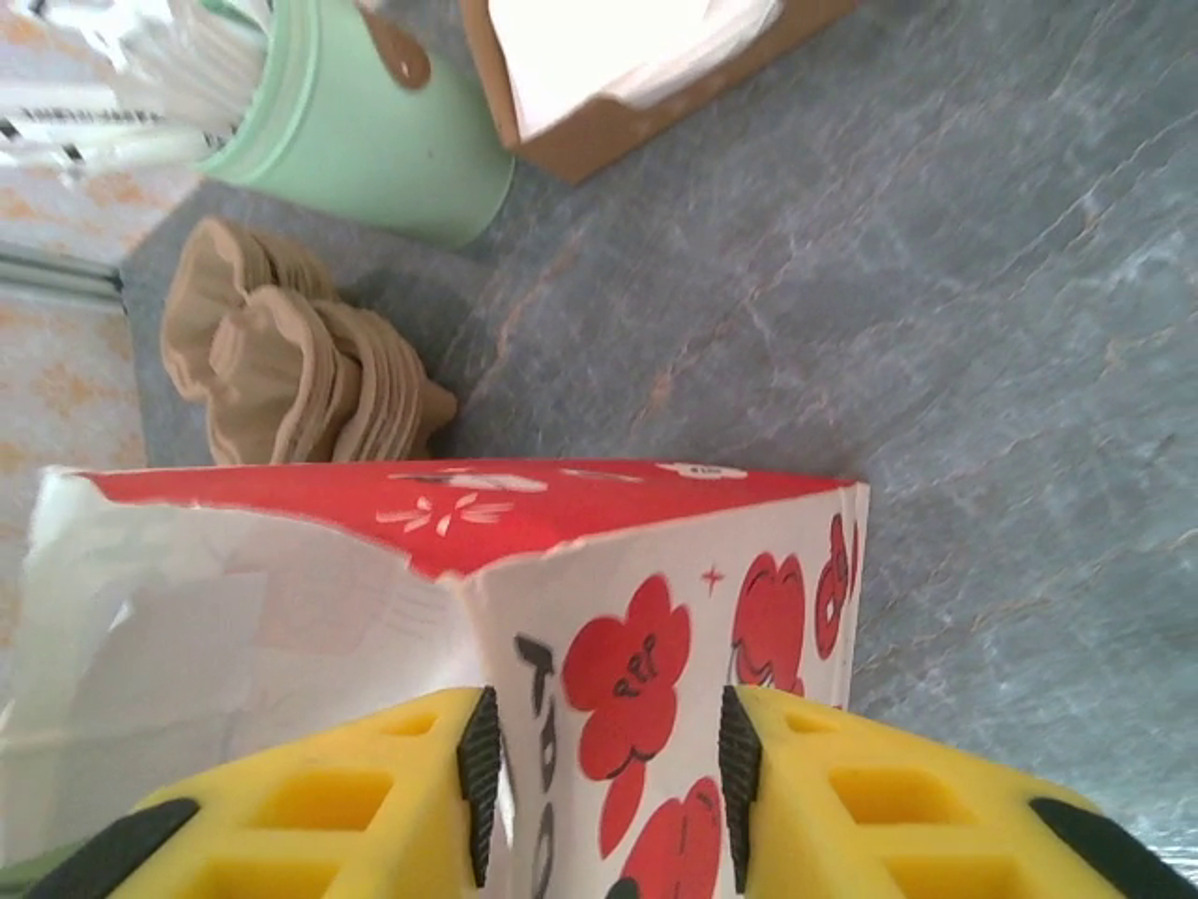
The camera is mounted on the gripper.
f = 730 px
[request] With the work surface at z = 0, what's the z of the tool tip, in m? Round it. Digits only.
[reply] 0.25
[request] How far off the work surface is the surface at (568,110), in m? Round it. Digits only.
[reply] 0.05
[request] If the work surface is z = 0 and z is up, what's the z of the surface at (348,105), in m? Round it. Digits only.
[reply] 0.11
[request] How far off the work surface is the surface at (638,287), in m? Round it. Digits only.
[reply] 0.00
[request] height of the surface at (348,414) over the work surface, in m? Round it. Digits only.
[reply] 0.09
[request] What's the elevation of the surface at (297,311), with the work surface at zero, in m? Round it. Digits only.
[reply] 0.11
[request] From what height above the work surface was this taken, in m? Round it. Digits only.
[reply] 0.33
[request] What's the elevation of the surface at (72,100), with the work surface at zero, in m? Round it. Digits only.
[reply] 0.22
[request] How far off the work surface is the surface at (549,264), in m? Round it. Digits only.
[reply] 0.00
